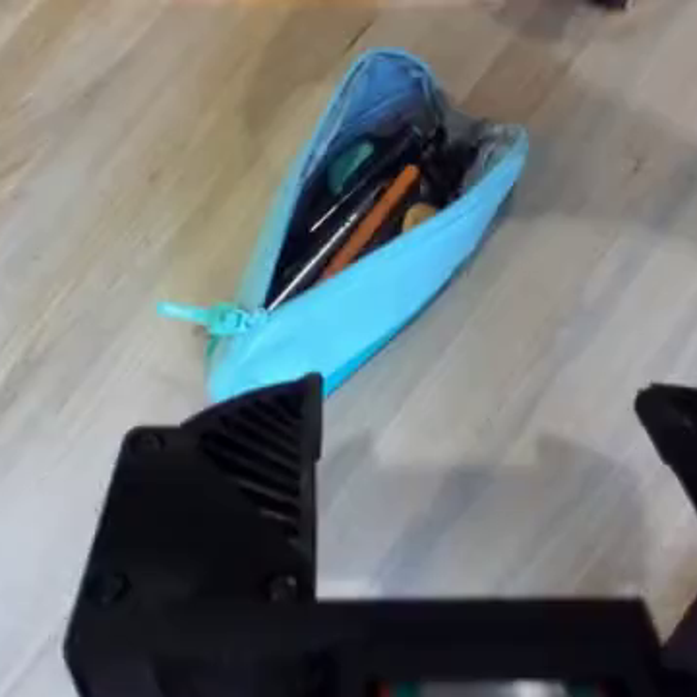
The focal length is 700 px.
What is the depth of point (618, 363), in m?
0.43
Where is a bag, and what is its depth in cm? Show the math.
Pixel: (333, 326)
Endpoints: (280, 193), (422, 306)
Size in the image = sqrt((422 - 280)^2 + (306 - 193)^2) = 181 px
True size ≈ 10.9 cm
Distance = focal length * true size / size in the image = 700 * 10.9 / 181 = 42.2 cm
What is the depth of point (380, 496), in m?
0.43
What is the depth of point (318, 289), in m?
0.36
